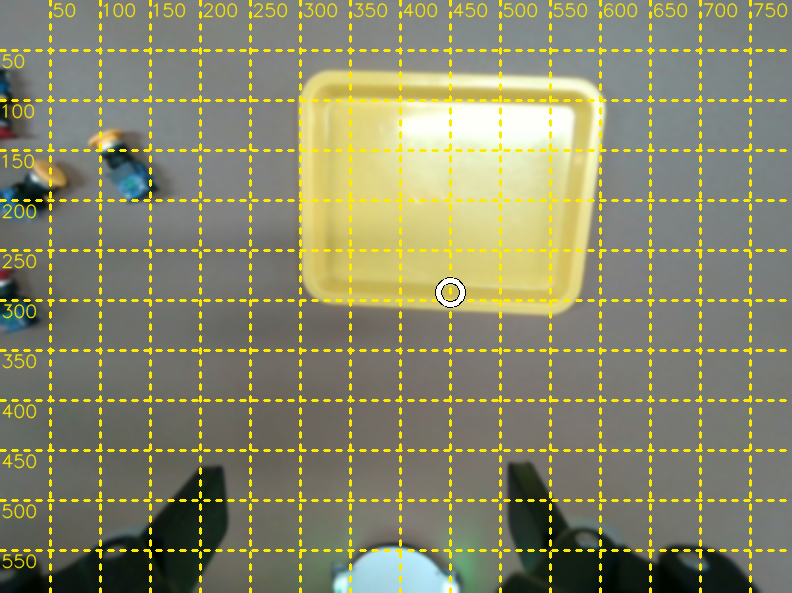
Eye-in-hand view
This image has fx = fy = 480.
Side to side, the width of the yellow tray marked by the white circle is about 0.33 m.
